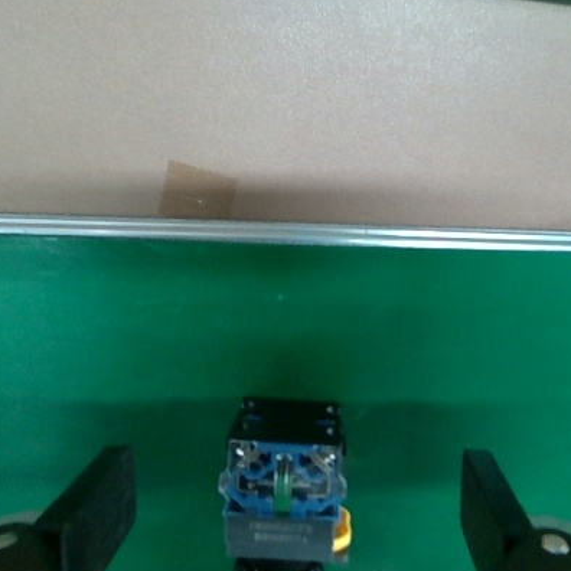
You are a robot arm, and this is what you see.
tip-to-button @ (283,489) offset: Left by 0.005 m, down by 0.000 m and back by 0.014 m.
forward TCP travel left to the belt @ (524,346): 0.014 m.
claw alignment to the belt @ (524,346): Right by 0.069 m and up by 0.031 m.
